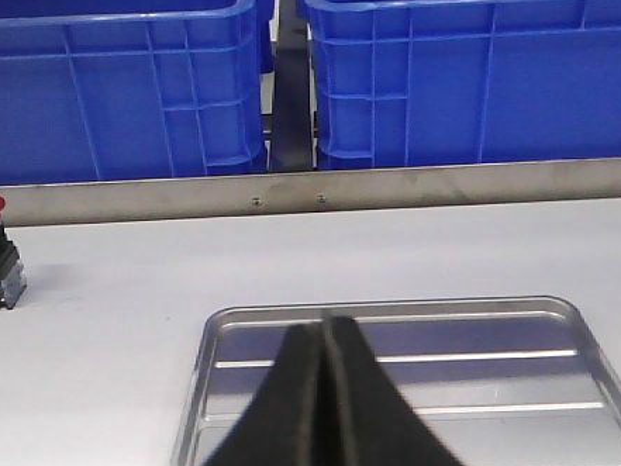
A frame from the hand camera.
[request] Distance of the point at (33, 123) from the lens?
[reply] Depth: 57.4 centimetres.
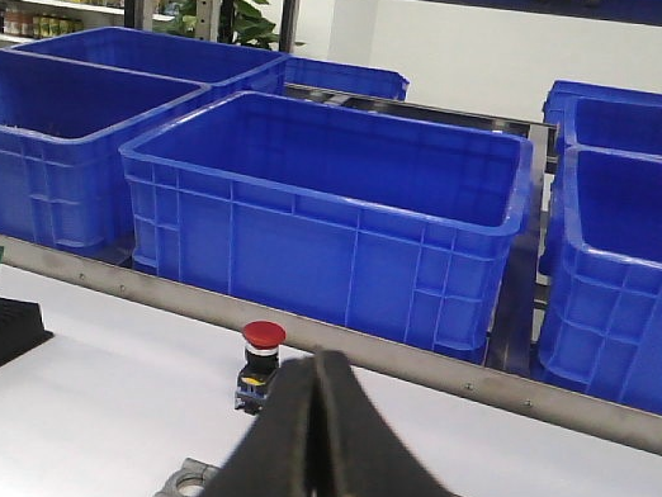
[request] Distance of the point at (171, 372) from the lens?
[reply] Depth: 60.3 centimetres.
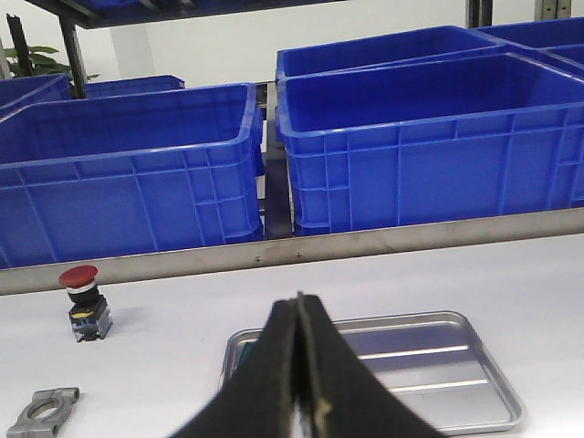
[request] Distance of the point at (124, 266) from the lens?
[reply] Depth: 61.6 centimetres.
